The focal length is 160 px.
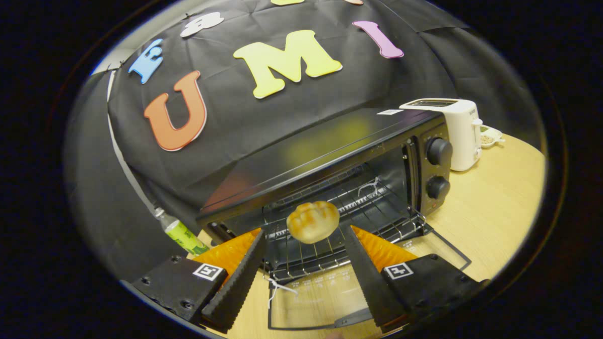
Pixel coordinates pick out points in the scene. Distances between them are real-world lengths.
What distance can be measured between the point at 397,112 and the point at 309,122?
1.094ft

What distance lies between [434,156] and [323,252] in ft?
0.714

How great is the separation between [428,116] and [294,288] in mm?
331

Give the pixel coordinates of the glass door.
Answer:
[321,296]

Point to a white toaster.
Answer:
(455, 132)

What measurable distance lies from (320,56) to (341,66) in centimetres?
9.2

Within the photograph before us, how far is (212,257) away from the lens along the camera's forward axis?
8.5cm

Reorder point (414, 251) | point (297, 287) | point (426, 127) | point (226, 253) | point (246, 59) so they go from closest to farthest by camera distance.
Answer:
point (226, 253), point (426, 127), point (414, 251), point (297, 287), point (246, 59)

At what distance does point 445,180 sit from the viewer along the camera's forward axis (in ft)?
0.530

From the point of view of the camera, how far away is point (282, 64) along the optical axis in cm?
46.6

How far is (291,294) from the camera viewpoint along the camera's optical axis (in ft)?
0.599

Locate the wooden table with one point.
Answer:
(493,209)

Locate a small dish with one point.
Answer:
(490, 137)

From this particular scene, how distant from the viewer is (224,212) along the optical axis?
0.140 metres

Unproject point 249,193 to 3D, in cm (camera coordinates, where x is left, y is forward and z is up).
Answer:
(4.8, 14.5, -2.5)

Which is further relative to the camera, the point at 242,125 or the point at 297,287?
the point at 242,125

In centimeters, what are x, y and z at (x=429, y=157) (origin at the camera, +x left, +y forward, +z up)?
(-14.7, 14.8, 1.6)

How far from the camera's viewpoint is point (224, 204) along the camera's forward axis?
0.144 meters

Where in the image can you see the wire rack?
(332, 246)

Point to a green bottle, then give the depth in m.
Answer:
[183,235], 0.284 m

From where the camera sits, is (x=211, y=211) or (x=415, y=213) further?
(x=415, y=213)

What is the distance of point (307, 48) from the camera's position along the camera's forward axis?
45.7cm

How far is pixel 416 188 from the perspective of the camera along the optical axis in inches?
6.85
